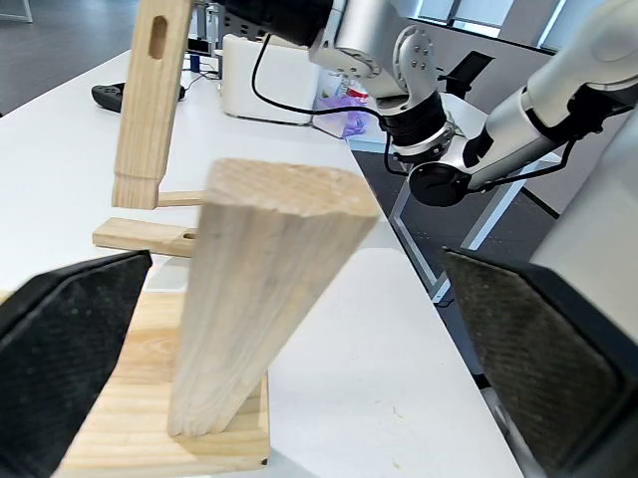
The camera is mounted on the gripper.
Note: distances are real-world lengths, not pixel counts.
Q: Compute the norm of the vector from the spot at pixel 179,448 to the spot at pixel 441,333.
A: Approximately 24.2 cm.
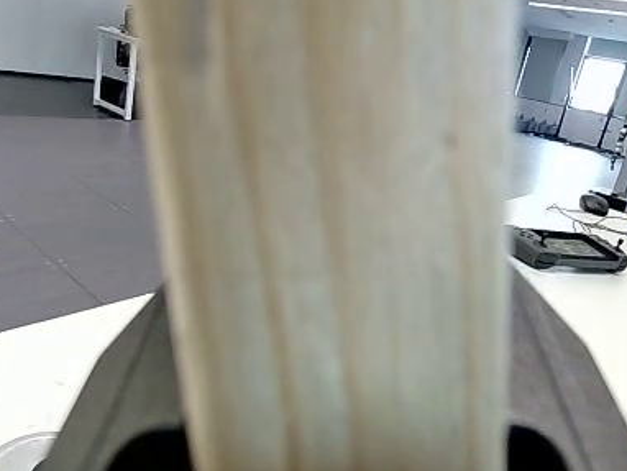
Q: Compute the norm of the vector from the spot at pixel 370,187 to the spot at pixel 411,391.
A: Approximately 2.1 cm.
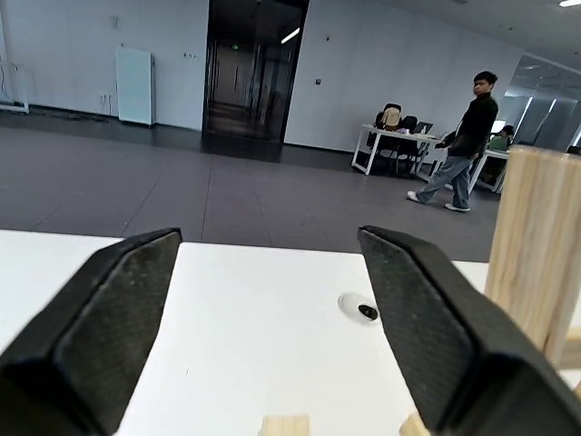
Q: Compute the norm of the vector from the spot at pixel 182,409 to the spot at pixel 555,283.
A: Approximately 25.9 cm.
